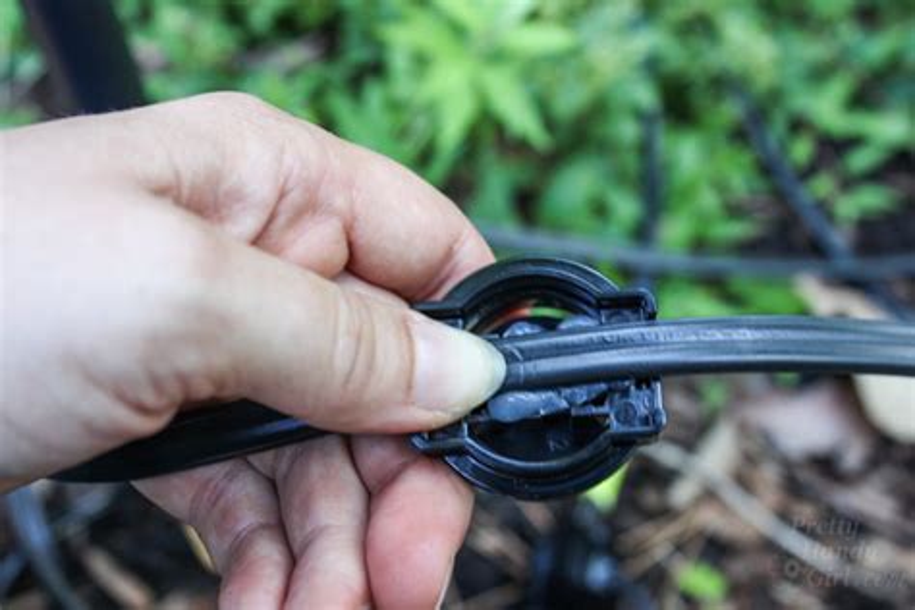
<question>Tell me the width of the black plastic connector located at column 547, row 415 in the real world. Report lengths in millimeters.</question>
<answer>About 41 mm across.</answer>
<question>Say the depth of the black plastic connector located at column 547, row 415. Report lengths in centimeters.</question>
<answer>25.4 cm or so.</answer>
